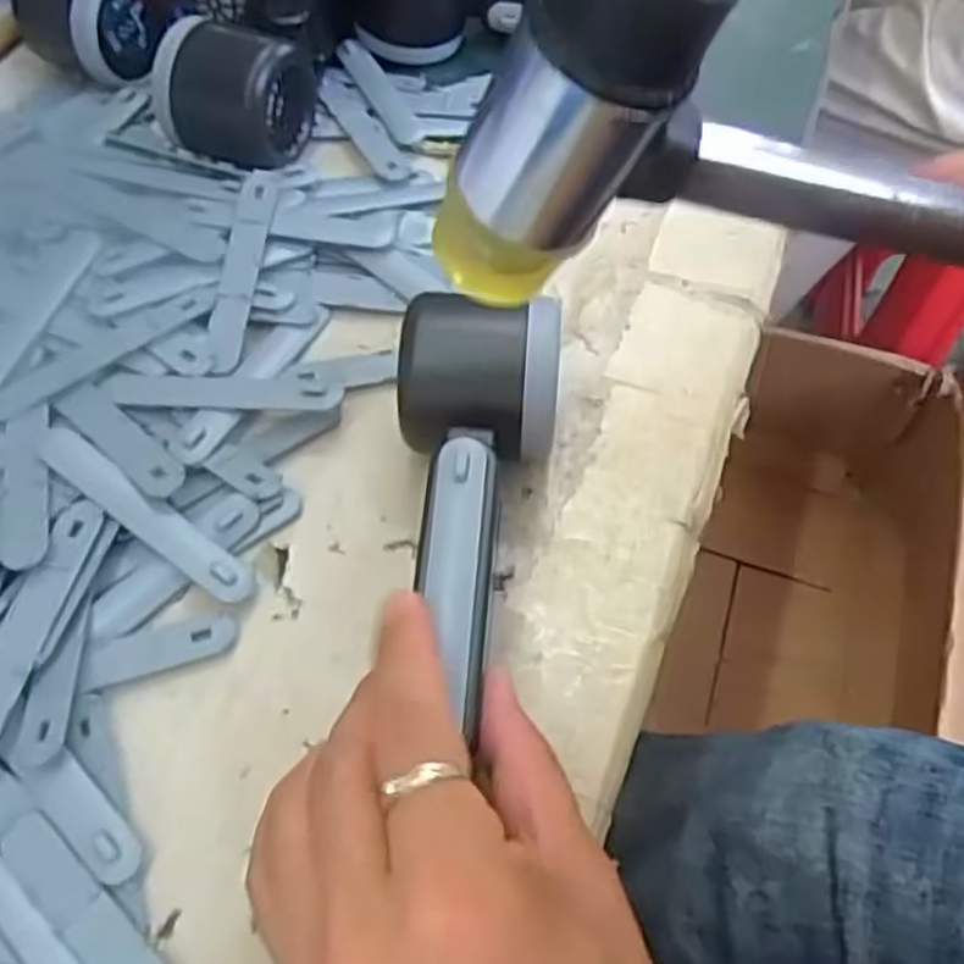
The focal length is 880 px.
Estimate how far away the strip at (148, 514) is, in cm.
30.6
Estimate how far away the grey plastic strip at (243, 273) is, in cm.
36.2
